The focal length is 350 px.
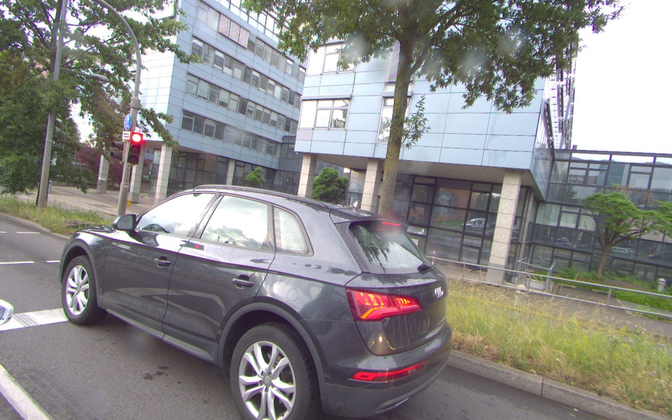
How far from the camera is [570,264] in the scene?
27.0 meters

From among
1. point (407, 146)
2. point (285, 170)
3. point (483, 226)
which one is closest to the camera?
point (407, 146)

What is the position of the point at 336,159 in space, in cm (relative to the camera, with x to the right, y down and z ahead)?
(-8, -392, 2362)

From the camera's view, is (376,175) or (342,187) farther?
(342,187)

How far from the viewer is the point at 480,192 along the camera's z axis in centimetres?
2244

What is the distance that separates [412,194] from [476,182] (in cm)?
445

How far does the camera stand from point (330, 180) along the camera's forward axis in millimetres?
30024

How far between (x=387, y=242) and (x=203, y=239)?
169cm

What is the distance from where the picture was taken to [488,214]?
22089 mm

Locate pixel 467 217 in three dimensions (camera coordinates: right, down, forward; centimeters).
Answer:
(858, -13, 2277)

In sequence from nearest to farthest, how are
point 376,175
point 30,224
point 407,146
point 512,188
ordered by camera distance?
point 407,146 → point 30,224 → point 512,188 → point 376,175

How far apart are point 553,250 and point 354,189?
16.6 m

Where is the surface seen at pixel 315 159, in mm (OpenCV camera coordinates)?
(-1504, -3898, 23147)

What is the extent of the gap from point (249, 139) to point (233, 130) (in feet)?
19.6

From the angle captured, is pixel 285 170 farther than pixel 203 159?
Yes

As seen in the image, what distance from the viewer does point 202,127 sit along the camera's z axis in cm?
4108

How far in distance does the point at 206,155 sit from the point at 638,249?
39584mm

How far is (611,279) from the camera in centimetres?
2124

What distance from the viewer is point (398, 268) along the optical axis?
10.0 ft

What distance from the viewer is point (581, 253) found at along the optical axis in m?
26.7

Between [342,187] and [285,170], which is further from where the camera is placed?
[285,170]

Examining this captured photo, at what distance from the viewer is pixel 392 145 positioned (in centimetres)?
623

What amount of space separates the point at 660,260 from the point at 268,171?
38.0 meters
